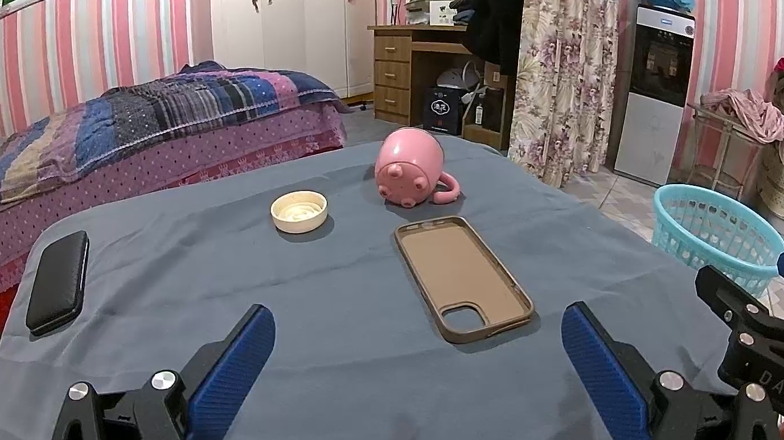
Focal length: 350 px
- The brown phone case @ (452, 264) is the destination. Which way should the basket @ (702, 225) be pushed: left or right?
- Left
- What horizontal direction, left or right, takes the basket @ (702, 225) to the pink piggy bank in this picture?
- Left
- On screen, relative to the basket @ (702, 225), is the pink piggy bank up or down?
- Up
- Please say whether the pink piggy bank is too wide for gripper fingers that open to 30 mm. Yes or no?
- Yes
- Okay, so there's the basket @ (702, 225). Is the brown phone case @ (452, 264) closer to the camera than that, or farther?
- Closer
